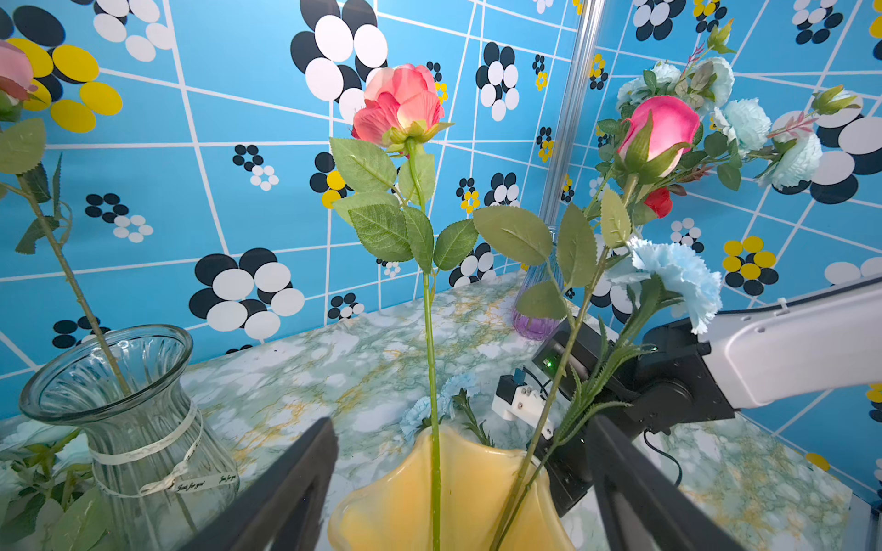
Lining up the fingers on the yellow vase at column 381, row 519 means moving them 4.6 cm to the left and 13.3 cm down.
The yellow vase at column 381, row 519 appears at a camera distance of 19.0 cm.
